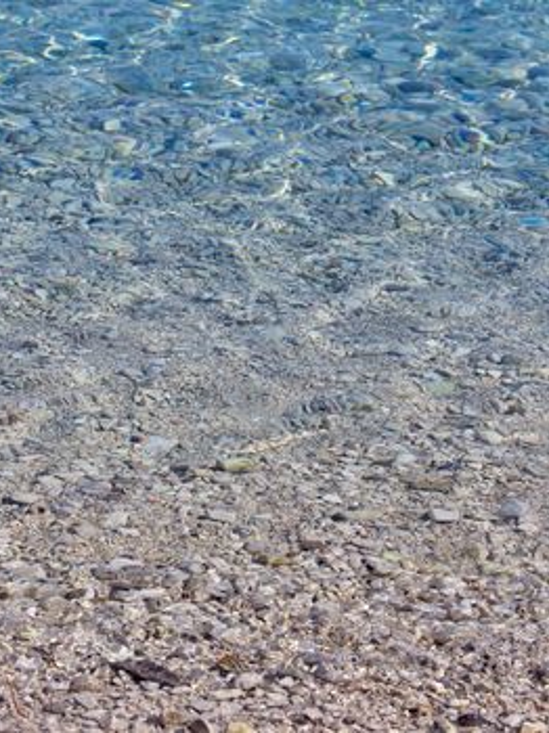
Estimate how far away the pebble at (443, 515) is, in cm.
428.1
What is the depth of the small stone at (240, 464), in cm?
454.1
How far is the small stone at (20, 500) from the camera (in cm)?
425.0
